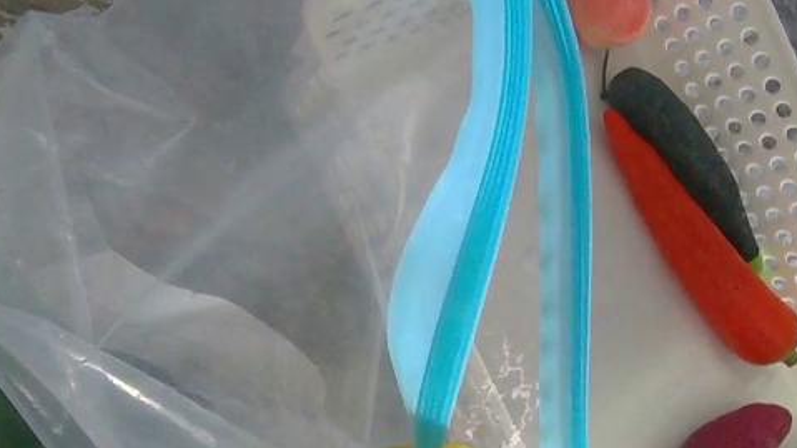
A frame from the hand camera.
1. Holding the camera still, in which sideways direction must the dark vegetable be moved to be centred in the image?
Left
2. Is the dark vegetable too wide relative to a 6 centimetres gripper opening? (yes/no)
No
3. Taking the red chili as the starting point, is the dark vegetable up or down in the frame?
Up
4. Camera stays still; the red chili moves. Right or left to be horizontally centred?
Left
